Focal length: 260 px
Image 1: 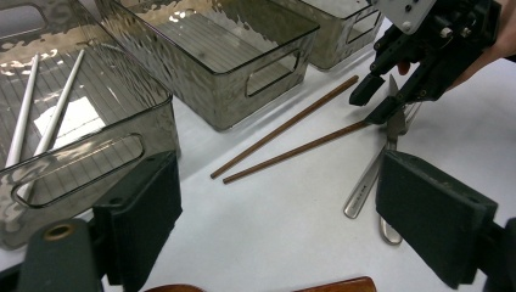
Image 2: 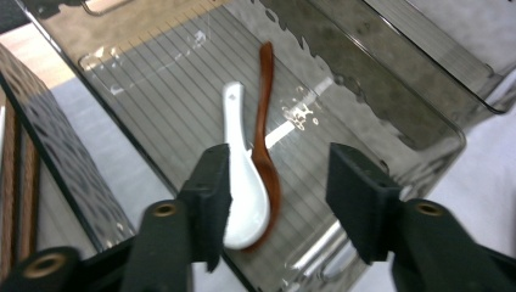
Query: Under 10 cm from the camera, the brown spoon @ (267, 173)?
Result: No
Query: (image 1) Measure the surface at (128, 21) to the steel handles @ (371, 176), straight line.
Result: 31.7 cm
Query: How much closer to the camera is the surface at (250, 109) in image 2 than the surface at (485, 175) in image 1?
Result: 5.0 cm
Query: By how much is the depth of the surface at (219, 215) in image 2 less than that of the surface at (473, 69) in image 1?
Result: 15.0 cm
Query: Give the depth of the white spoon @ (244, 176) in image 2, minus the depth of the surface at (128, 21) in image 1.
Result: -9.3 cm
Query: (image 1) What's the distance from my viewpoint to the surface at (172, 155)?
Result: 9.1 cm
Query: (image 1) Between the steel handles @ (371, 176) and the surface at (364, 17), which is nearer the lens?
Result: The steel handles @ (371, 176)
